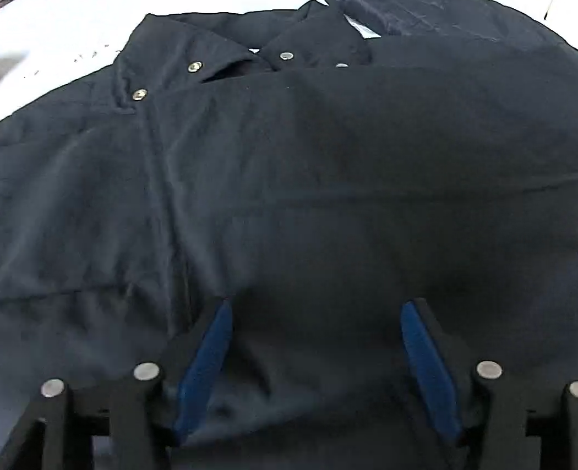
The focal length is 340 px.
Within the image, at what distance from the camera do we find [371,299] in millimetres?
139

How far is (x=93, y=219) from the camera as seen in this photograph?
0.496 feet

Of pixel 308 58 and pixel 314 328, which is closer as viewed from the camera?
pixel 314 328

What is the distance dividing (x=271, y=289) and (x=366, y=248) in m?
0.05

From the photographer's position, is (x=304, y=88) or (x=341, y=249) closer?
(x=341, y=249)

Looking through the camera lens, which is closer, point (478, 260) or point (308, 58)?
point (478, 260)

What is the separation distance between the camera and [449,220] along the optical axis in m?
0.16

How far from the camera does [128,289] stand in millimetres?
135

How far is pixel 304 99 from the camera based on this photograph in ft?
0.66

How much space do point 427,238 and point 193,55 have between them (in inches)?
8.96

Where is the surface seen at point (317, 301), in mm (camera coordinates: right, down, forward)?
(11, 27, 136)

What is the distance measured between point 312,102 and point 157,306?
146 millimetres

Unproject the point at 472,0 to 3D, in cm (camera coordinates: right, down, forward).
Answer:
(23.5, -31.1, 32.4)

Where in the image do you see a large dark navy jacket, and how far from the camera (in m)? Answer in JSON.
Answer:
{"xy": [329, 181], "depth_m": 0.169}

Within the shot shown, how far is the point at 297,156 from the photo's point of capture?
17.3cm

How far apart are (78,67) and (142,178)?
0.31 m

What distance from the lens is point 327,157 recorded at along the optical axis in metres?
0.17

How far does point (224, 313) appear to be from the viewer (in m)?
0.11
